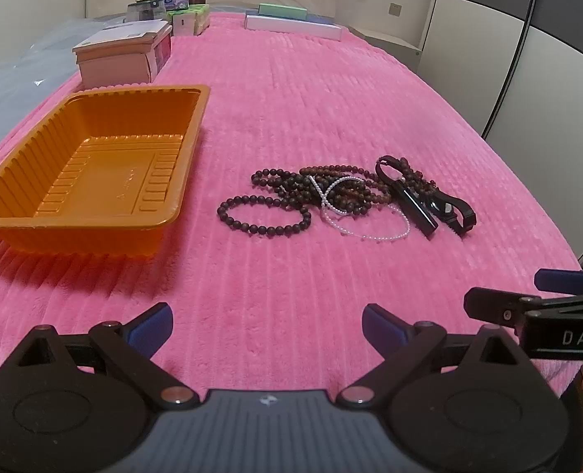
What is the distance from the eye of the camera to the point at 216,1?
1.40m

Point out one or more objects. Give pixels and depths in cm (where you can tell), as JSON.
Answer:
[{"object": "white pearl string", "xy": [367, 228]}, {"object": "pink box", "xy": [122, 59], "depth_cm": 44.3}, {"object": "dark bead bracelet", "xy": [264, 219]}, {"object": "empty orange tray", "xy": [81, 168], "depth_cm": 30.0}]

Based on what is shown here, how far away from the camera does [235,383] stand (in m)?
0.18

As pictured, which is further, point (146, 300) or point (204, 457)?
point (146, 300)

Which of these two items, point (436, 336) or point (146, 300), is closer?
point (436, 336)

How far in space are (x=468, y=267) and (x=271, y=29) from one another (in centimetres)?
104.6

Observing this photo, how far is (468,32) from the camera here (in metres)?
1.34

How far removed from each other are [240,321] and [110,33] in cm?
64.5

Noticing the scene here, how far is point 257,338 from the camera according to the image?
0.688ft

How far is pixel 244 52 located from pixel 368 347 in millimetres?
750

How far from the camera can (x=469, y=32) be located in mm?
1334

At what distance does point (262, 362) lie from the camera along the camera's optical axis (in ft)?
0.65

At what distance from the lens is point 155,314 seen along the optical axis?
0.389ft

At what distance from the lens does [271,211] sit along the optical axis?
305mm

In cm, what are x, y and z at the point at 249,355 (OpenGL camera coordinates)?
(-2.8, -8.3, -20.0)

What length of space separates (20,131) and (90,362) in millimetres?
536

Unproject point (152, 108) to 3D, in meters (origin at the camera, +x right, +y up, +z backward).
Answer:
(-0.173, 0.161, -0.333)

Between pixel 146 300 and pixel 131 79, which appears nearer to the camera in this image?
pixel 146 300
